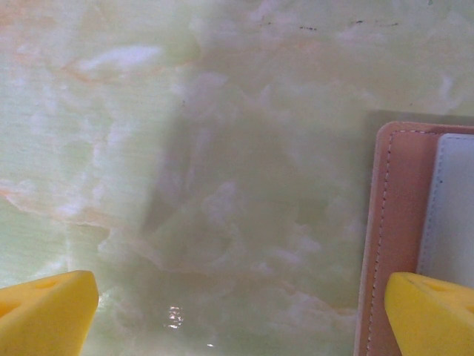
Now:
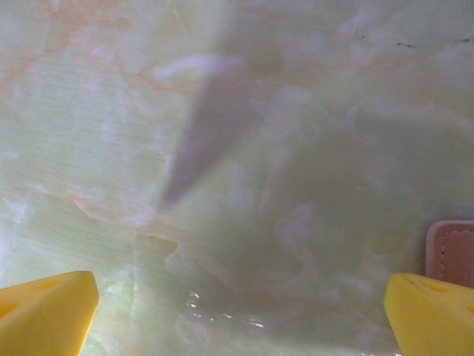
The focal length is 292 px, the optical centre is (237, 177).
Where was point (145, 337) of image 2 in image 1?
hidden
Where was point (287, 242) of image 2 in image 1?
[215, 220]
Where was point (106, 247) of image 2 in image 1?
[38, 239]
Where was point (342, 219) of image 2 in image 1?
[265, 193]
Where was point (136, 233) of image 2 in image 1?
[68, 222]
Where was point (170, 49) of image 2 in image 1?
[94, 43]
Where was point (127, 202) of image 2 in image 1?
[58, 193]
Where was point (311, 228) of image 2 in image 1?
[236, 204]
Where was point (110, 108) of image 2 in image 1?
[38, 102]
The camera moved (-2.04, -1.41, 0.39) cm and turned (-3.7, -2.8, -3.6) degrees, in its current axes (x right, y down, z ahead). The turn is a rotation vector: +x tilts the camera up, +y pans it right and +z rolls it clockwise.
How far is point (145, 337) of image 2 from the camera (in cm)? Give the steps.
In image 1: hidden, so can't triangulate
Depth by eye ≈ 10.6 cm
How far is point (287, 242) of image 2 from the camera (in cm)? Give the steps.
In image 1: (215, 220)
Lens distortion: small
Corrected for the turn = (215, 220) rotated by (3.7, 2.8, 3.6) degrees = (227, 200)
Shift in x = 227 - 287 = -60 px
Pixels from centre = 227 - 237 = -10 px
Depth = (focal length * move right - pixels from centre * move ahead) / shift = (292 * (-2.04) - (-10) * 0.39) / (-60) = (-595.68 - (-3.9)) / (-60) = -591.78 / (-60) = 9.9 cm
